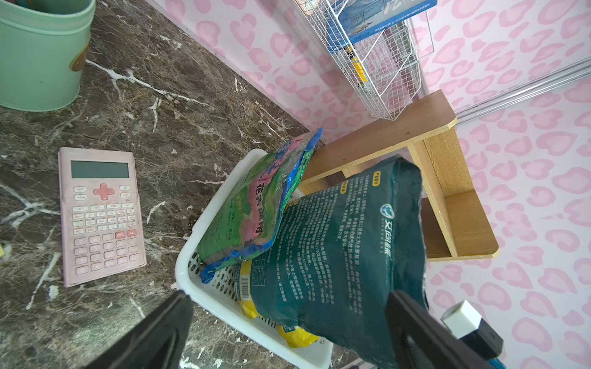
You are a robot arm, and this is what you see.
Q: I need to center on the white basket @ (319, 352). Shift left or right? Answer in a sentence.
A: With respect to the fingers, the white basket @ (319, 352) is located on the right.
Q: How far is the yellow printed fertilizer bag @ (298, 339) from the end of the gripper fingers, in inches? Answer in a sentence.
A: Right now, the yellow printed fertilizer bag @ (298, 339) is 12.2 in from the gripper tips.
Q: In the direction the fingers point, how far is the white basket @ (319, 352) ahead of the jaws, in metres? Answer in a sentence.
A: The approach-axis offset between the TCP and the white basket @ (319, 352) is 0.141 m.
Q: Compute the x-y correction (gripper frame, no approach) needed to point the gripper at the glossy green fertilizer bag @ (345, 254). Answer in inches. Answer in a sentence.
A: The in-plane displacement from the gripper axis to the glossy green fertilizer bag @ (345, 254) amounts to 2.1 in to the right and 2.1 in down.
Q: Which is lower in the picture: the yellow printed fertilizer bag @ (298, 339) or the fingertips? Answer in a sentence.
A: In the picture, the yellow printed fertilizer bag @ (298, 339) appears lower than the fingertips.
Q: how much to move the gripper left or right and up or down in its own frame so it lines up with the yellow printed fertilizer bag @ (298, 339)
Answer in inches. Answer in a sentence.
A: The in-plane displacement from the gripper axis to the yellow printed fertilizer bag @ (298, 339) amounts to 0.7 in to the right and 11.0 in down.
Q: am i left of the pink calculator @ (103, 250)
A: no
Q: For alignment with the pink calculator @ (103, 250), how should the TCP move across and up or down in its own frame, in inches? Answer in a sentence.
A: Aligning the claw with the pink calculator @ (103, 250) in the gripper frame takes 9.4 in to the left and 4.1 in down.
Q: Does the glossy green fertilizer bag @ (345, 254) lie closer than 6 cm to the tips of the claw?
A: no
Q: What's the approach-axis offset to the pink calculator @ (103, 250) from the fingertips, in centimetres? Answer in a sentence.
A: Along the gripper's pointing direction, the pink calculator @ (103, 250) lies ahead of the fingertips by 13.9 cm.
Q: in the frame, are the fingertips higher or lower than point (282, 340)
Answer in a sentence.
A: In the frame, the fingertips appear higher than point (282, 340).
